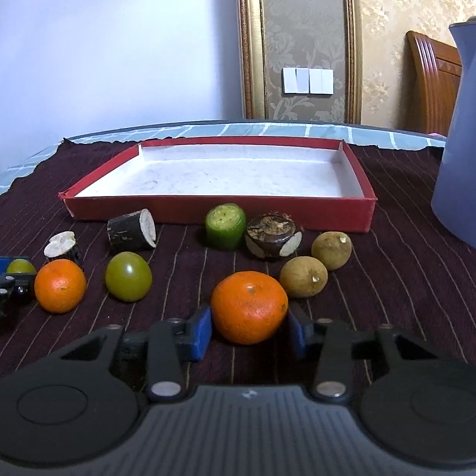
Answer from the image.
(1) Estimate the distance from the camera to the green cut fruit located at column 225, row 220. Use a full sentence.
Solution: The camera is separated from the green cut fruit located at column 225, row 220 by 8.7 inches.
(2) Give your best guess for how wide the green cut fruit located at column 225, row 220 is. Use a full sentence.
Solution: A gripper closing on the green cut fruit located at column 225, row 220 needs an opening of about 1.2 inches.
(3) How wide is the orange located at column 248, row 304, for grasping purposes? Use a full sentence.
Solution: The real width of the orange located at column 248, row 304 is roughly 1.5 inches.
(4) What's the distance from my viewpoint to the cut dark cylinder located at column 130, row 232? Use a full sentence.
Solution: The cut dark cylinder located at column 130, row 232 appears at a camera distance of 8.5 inches.
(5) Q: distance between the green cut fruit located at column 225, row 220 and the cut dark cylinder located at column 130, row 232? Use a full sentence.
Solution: Going straight from the green cut fruit located at column 225, row 220 to the cut dark cylinder located at column 130, row 232 covers 3.1 inches.
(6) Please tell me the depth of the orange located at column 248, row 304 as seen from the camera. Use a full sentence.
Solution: The z-distance from the camera to the orange located at column 248, row 304 is 5.1 inches.
